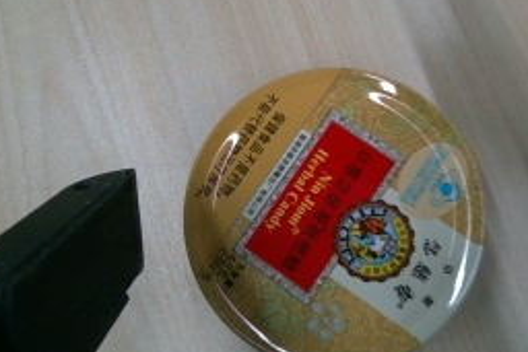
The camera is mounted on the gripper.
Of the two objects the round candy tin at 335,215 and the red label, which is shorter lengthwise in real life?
the red label
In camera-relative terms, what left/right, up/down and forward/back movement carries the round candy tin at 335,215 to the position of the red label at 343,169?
right by 2 mm; up by 10 mm; forward by 2 mm
